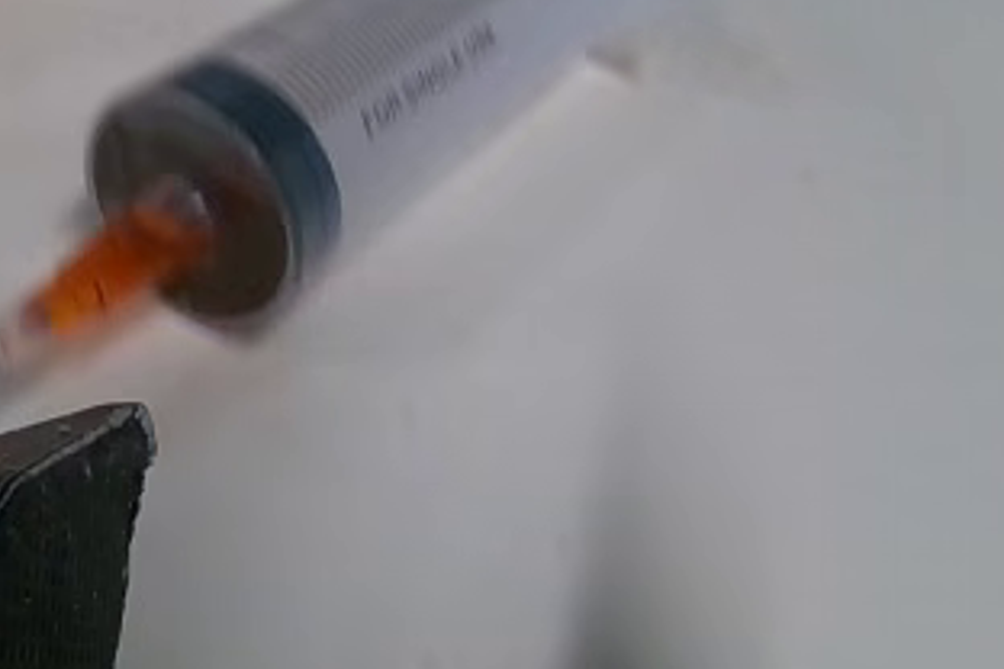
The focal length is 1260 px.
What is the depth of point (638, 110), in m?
0.279
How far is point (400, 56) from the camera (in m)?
0.208
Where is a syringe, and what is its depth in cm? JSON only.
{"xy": [262, 155], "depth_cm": 18.0}
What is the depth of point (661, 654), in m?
0.168
